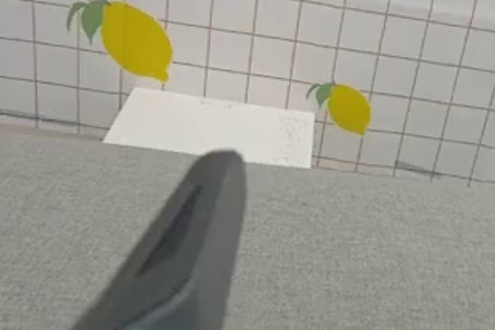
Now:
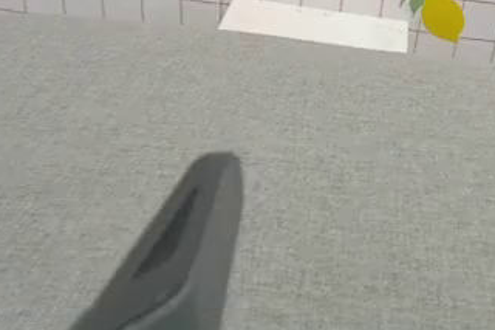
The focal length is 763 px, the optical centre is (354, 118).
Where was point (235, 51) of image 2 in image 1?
[113, 172]
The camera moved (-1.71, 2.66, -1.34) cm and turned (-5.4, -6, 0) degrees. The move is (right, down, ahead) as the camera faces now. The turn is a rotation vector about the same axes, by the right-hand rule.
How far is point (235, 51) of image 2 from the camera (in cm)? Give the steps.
Same point in image 1: (113, 172)
Lens distortion: small
Without the rotation = (113, 172) rotated by (5.4, 6, 0) degrees = (199, 99)
Disparity in y = 99 - 51 = 48 px
Pixels from centre = 99 - 118 = -19 px
Depth = (focal length × move down - pixels from centre × move ahead) / disparity = (763 × 2.66 - (-19) × (-1.34)) / 48 = (2029.58 - 25.46) / 48 = 2004.12 / 48 = 41.8 cm
